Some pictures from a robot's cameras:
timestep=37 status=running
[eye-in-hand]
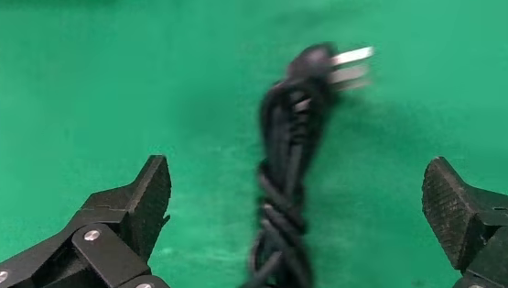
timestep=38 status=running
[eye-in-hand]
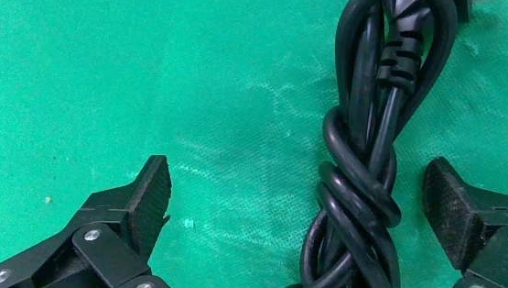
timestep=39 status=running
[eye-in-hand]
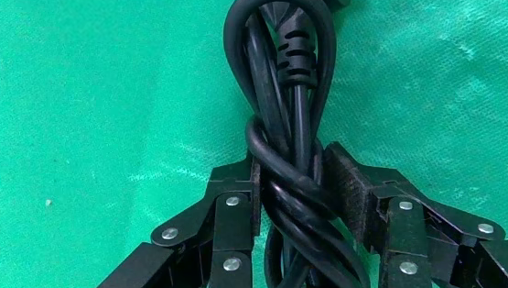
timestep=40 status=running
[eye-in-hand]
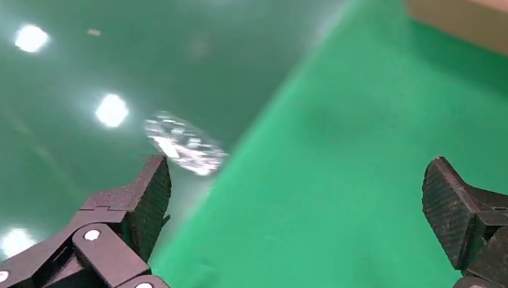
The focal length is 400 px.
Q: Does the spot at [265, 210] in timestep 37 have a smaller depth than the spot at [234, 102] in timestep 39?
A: Nope.
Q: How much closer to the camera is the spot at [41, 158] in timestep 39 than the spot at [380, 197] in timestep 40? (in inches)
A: 2.2 in.
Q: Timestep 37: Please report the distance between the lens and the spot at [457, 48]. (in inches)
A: 7.8 in.
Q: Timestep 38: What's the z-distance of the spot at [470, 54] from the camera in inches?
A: 5.1 in.
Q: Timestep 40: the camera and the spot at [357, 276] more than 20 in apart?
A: Nope.
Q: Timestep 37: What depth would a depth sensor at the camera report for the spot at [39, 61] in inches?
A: 9.8 in.
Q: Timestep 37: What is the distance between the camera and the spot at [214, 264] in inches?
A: 8.5 in.
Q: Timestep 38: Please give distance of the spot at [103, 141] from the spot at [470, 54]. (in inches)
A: 5.9 in.
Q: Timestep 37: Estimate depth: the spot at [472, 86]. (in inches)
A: 7.6 in.
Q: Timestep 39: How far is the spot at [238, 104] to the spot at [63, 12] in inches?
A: 3.5 in.
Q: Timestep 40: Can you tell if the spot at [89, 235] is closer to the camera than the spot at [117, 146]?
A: Yep.
